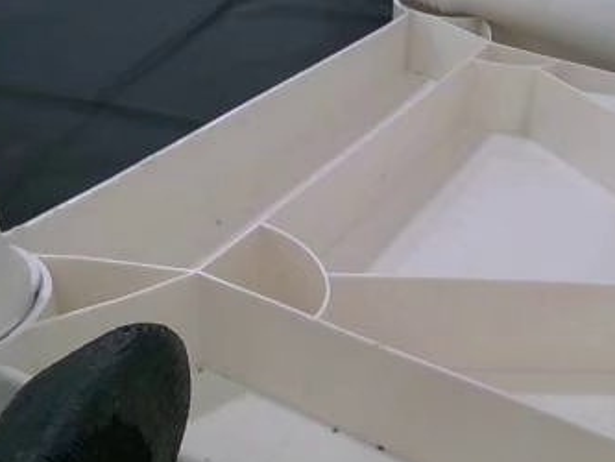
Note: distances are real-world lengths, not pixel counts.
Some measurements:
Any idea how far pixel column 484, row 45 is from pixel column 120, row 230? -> Approximately 8.4 inches
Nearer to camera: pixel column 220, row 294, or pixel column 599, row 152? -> Pixel column 220, row 294
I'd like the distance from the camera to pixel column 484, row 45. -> Approximately 14.2 inches
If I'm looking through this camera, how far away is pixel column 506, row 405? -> Approximately 6.2 inches
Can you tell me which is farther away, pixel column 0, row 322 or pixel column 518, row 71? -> Pixel column 518, row 71
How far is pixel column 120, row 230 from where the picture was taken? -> Approximately 9.1 inches
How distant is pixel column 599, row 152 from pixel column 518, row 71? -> Approximately 2.2 inches
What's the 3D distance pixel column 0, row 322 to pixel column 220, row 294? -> Approximately 1.9 inches
